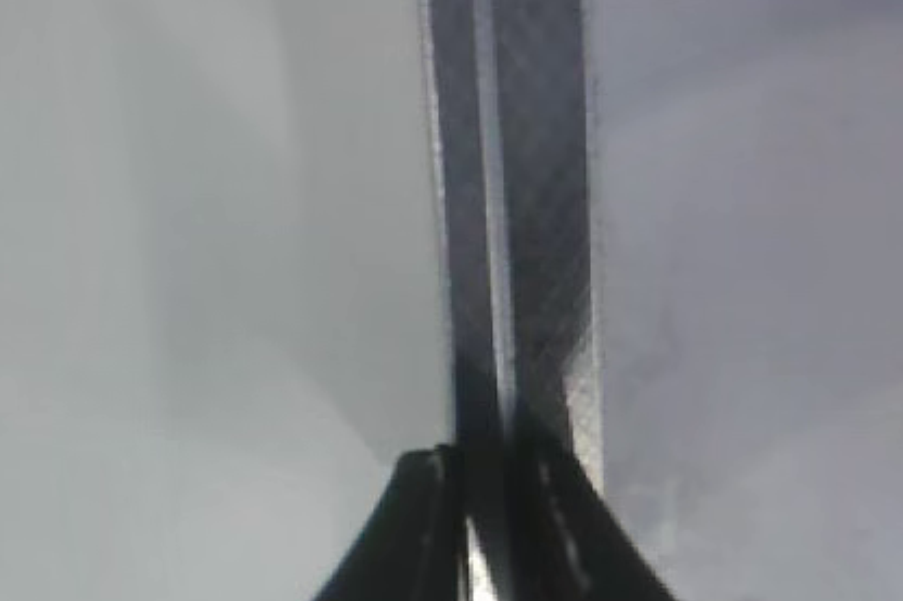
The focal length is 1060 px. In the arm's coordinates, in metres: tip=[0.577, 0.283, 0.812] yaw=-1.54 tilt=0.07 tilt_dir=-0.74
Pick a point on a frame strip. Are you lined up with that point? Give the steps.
Frame strip: pixel (524, 92)
Going straight down, the gripper lands at: (488, 513)
Offset right in the picture ≈ 0.004 m
Offset up in the picture ≈ 0.052 m
Picture right, in the arm's axes = (cos(yaw), sin(yaw)) = (cos(-1.54), sin(-1.54)) = (0.031, -1.000)
Picture up, in the arm's axes = (-sin(yaw), cos(yaw)) = (1.000, 0.031)
Move = offset right × picture right + offset up × picture up = 0.004 × (0.031, -1.000) + 0.052 × (1.000, 0.031) = (0.052, -0.002) m
Goal = tip + move = (0.577, 0.283) + (0.052, -0.002) = (0.629, 0.281) m
Length of the move = √(0.052² + (-0.002)²) = 0.052 m
Lined up (within 0.02 m)? 0.052 ≥ 0.02, so no
